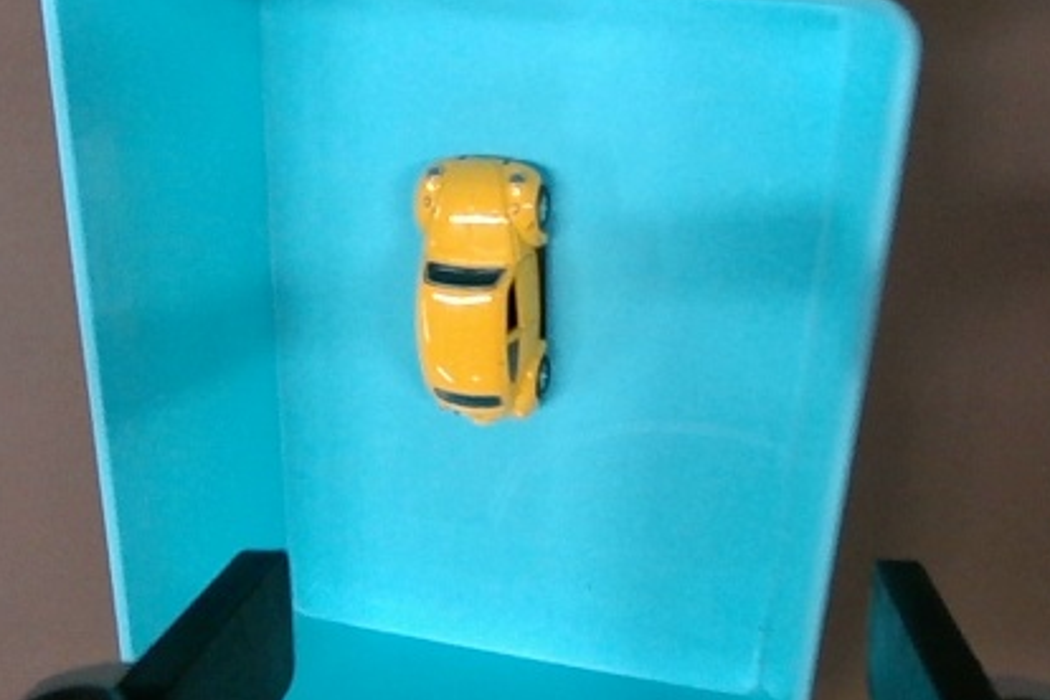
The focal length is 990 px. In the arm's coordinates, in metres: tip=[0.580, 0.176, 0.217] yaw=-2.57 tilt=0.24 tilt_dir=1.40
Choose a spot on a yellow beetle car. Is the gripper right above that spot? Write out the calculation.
Yellow beetle car: pixel (480, 206)
Where the gripper would land: (714, 251)
Offset right in the picture ≈ -0.085 m
Offset up in the picture ≈ 0.021 m
Picture right, in the arm's axes = (cos(yaw), sin(yaw)) = (cos(-2.57), sin(-2.57)) = (-0.841, -0.541)
Picture up, in the arm's axes = (-sin(yaw), cos(yaw)) = (0.541, -0.841)
Move = offset right × picture right + offset up × picture up = -0.085 × (-0.841, -0.541) + 0.021 × (0.541, -0.841) = (0.083, 0.028) m
Target = tip + move = (0.580, 0.176) + (0.083, 0.028) = (0.663, 0.204) m
Length of the move = √(0.083² + 0.028²) = 0.088 m
Lined up (within 0.02 m)? 0.088 ≥ 0.02, so no
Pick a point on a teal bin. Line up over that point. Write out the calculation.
Teal bin: pixel (561, 607)
Where the gripper would land: (714, 251)
Offset right in the picture ≈ -0.069 m
Offset up in the picture ≈ -0.171 m
Picture right, in the arm's axes = (cos(yaw), sin(yaw)) = (cos(-2.57), sin(-2.57)) = (-0.841, -0.541)
Picture up, in the arm's axes = (-sin(yaw), cos(yaw)) = (0.541, -0.841)
Move = offset right × picture right + offset up × picture up = -0.069 × (-0.841, -0.541) + (-0.171) × (0.541, -0.841) = (-0.034, 0.181) m
Target = tip + move = (0.580, 0.176) + (-0.034, 0.181) = (0.546, 0.357) m
Length of the move = √((-0.034)² + 0.181²) = 0.184 m
Lined up already (within 0.02 m)? 0.184 ≥ 0.02, so no
